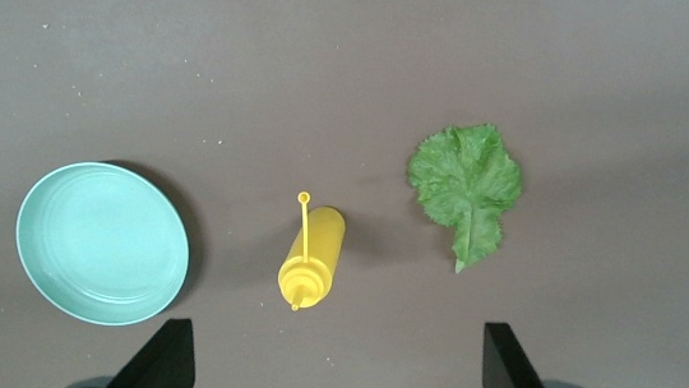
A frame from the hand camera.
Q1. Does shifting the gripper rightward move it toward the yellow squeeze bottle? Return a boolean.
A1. False

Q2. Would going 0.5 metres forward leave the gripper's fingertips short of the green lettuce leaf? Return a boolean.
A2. False

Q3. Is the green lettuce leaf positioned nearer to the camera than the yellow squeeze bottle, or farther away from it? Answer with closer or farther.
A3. farther

